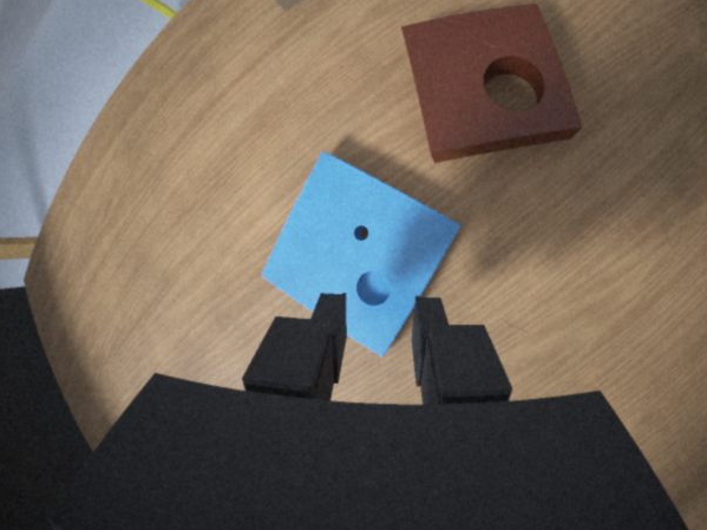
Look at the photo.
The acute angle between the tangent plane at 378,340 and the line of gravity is 90 degrees.
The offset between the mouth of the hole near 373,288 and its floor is 0.6 cm.
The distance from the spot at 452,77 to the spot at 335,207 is 8.9 cm.
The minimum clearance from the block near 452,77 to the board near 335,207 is 2.2 cm.
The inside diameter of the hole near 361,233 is 0.8 cm.
